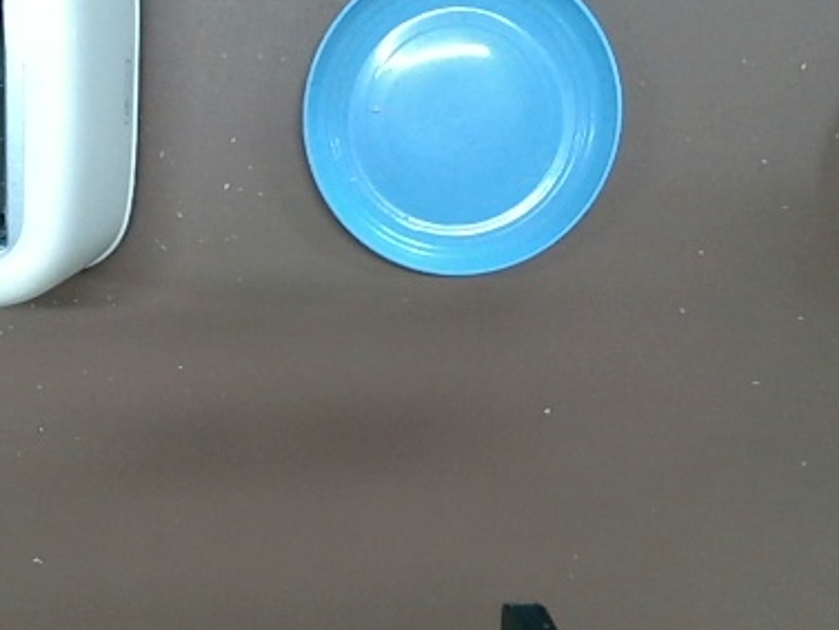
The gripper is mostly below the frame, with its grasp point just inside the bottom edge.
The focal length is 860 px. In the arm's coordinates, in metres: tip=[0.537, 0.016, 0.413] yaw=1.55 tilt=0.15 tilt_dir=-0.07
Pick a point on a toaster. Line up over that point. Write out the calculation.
Toaster: pixel (65, 47)
Going straight down, the gripper lands at: (293, 243)
Error right in the image ≈ -0.100 m
Error up in the image ≈ 0.120 m
Image right, in the arm's axes = (cos(yaw), sin(yaw)) = (cos(1.55), sin(1.55)) = (0.021, 1.000)
Image up, in the arm's axes = (-sin(yaw), cos(yaw)) = (-1.000, 0.021)
Move = error right * image right + error up * image up = -0.100 * (0.021, 1.000) + 0.120 * (-1.000, 0.021) = (-0.122, -0.097) m
Target = tip + move = (0.537, 0.016) + (-0.122, -0.097) = (0.415, -0.081) m
Length of the move = sqrt((-0.122)^2 + (-0.097)^2) = 0.156 m
Lined up before moving (within 0.02 m)? 0.156 >= 0.02, so no
